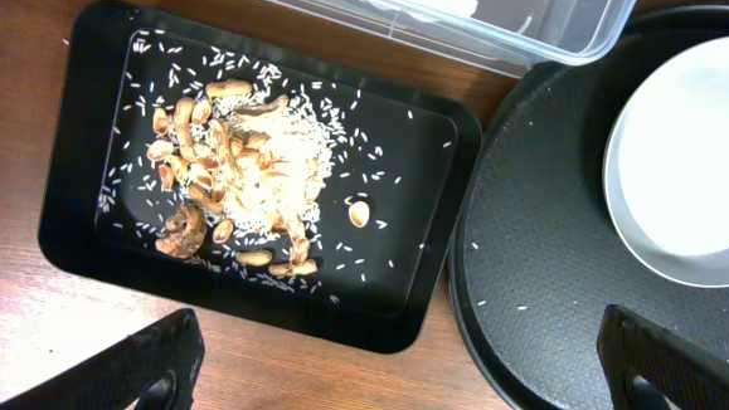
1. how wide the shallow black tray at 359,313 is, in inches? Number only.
7.6
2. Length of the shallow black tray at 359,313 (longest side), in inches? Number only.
10.8
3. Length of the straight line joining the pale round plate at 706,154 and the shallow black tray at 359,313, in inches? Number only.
11.9
